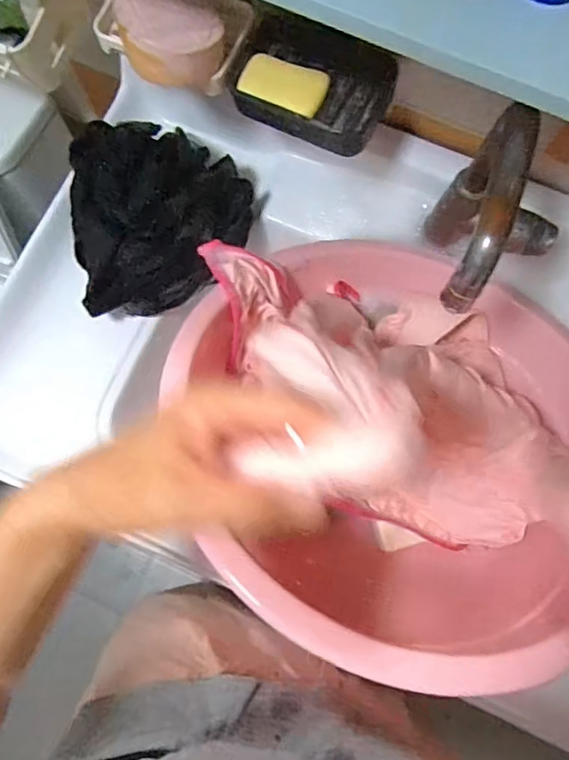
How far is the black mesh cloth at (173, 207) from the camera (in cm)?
55.8
